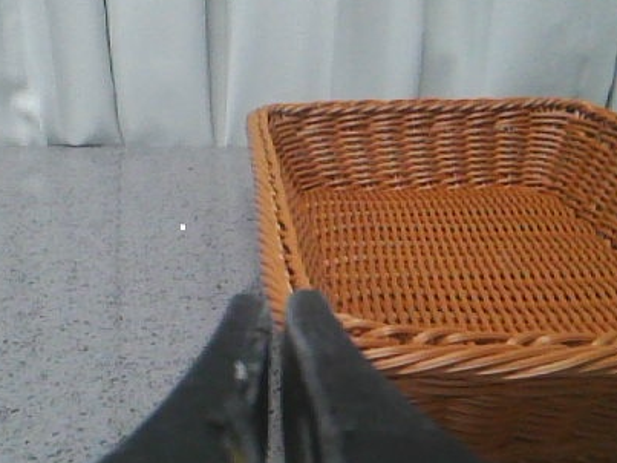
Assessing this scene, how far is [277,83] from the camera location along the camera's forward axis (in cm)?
63.8

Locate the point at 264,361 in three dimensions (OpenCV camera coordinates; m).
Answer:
(-0.005, 0.015, 0.090)

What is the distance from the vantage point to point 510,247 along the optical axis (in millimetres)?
430

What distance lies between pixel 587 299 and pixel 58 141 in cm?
45.3

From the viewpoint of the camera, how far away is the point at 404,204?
48.9 centimetres

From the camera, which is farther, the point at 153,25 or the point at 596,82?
the point at 596,82

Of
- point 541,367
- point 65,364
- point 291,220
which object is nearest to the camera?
point 541,367

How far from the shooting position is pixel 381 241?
1.433 feet

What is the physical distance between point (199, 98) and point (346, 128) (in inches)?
6.91

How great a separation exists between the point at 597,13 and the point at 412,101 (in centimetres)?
21.5

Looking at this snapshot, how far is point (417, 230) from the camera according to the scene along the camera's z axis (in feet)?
1.49

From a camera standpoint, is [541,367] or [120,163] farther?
[120,163]

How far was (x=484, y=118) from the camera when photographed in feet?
1.72

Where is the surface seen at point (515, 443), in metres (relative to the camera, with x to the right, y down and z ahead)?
(0.065, 0.066, 0.249)

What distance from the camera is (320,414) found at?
79 millimetres

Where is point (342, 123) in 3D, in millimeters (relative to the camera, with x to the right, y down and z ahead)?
(23, -74, 514)

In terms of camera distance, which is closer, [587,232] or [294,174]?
[587,232]

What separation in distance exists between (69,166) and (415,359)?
446 millimetres

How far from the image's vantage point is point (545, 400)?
0.760ft

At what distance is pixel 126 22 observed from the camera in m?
0.60

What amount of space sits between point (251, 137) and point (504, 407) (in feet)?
0.80

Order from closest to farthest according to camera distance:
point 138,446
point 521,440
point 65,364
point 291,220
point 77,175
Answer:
point 138,446 → point 521,440 → point 291,220 → point 65,364 → point 77,175

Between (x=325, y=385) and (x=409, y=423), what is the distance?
0.01m
